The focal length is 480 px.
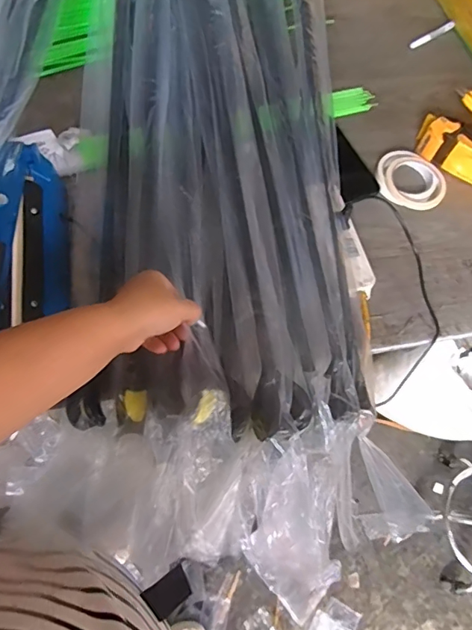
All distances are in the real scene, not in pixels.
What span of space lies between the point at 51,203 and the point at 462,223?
0.569 meters

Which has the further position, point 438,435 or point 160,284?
point 438,435

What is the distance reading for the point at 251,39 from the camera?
30.19 inches

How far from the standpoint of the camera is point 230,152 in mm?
641

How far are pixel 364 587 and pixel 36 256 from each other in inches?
43.85

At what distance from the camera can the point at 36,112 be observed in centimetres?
70.2

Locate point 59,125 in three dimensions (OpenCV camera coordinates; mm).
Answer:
(-257, -277, 714)

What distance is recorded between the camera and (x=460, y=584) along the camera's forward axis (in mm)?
1135

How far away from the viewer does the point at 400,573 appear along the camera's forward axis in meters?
1.171

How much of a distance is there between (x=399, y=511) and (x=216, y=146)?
503 millimetres

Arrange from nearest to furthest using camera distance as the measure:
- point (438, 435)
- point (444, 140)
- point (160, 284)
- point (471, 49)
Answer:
point (160, 284) → point (444, 140) → point (471, 49) → point (438, 435)

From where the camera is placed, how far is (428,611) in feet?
3.743

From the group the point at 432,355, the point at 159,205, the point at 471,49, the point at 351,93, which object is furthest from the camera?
the point at 432,355

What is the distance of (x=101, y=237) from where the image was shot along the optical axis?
60.4 cm

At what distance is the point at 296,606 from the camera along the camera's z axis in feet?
3.676

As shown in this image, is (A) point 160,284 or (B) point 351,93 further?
(B) point 351,93

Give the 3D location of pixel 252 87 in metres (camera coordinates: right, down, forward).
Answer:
(0.025, -0.339, 0.720)

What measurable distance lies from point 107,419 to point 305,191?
1.255 ft

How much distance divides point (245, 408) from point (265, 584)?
2.824 feet

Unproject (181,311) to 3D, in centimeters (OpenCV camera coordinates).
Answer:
(-5.1, -0.3, 45.2)

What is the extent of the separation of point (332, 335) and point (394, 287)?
154mm

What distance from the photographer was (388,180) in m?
0.713

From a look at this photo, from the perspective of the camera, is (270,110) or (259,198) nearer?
(259,198)
